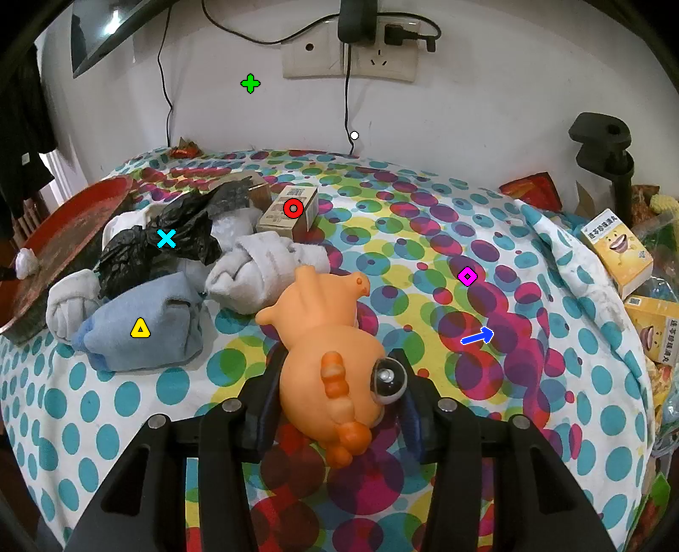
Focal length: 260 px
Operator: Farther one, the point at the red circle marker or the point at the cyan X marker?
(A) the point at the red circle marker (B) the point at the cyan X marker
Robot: (A) the point at the red circle marker
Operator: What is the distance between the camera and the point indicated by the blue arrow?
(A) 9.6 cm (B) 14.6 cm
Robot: (B) 14.6 cm
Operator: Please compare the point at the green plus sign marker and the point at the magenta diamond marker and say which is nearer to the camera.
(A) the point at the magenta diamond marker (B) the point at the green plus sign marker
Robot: (A) the point at the magenta diamond marker
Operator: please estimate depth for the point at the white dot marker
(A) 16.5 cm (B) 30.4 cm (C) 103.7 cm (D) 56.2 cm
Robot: (B) 30.4 cm
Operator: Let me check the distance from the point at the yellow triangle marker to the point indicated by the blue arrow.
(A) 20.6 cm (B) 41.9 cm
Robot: (A) 20.6 cm
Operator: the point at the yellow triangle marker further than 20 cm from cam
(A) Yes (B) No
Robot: (B) No
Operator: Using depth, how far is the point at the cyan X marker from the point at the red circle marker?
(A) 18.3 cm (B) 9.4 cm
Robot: (B) 9.4 cm
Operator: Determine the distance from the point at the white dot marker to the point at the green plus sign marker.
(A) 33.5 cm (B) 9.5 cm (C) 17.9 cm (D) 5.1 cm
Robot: (C) 17.9 cm
